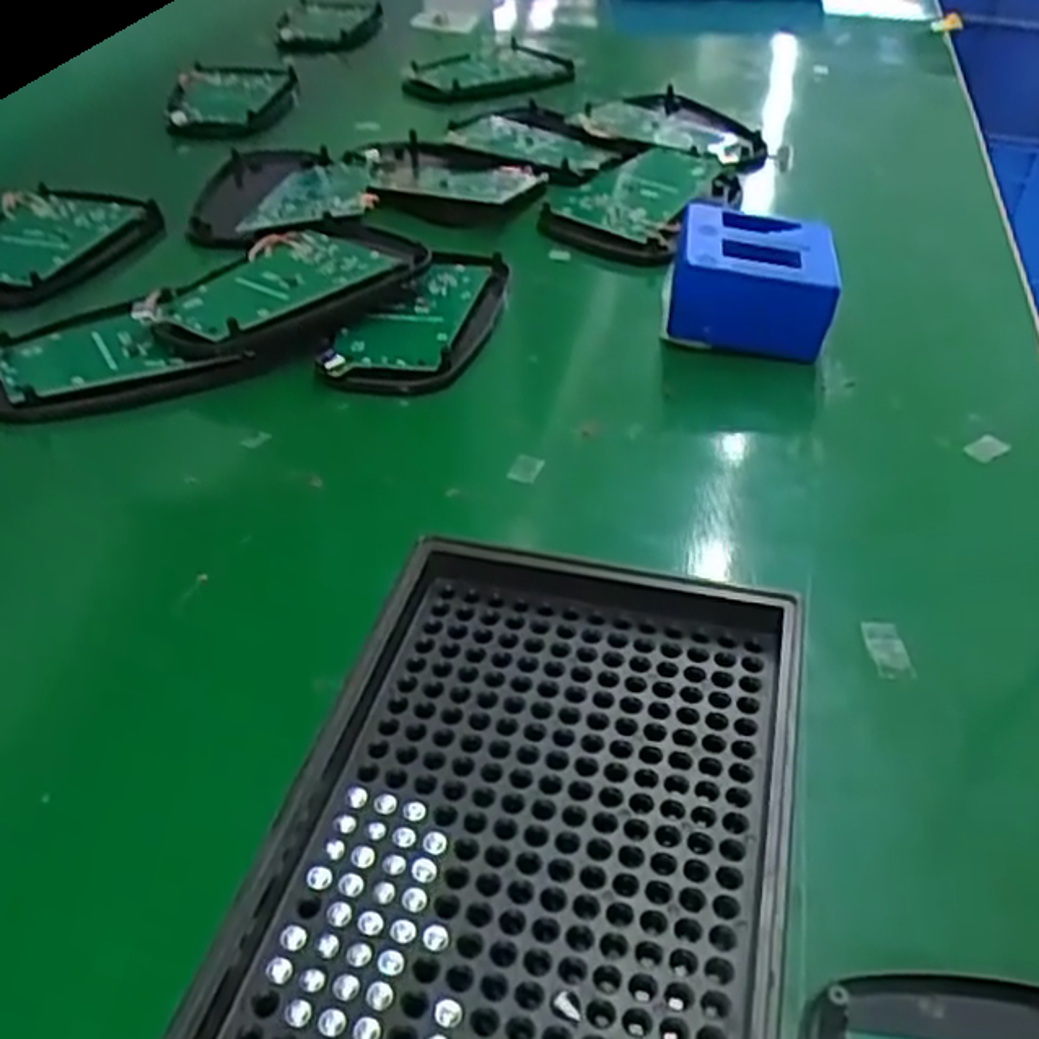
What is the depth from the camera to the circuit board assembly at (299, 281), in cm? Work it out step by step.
Opposite edges: (142, 322), (428, 250)
True size parallel to the image plane ≈ 10.6 cm
Size in pixels = √((428 - 142)² + (322 - 250)²) = 295 px
Focal length ≈ 1050 px
Distance from the camera = focal length · true size / size in pixels = 1050 · 10.6 / 295 = 37.7 cm
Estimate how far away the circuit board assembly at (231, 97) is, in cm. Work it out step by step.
Opposite edges: (167, 100), (292, 103)
True size parallel to the image plane ≈ 6.7 cm
Size in pixels = √((292 - 167)² + (103 - 100)²) = 125 px
Distance from the camera = focal length · true size / size in pixels = 1050 · 6.7 / 125 = 56.3 cm
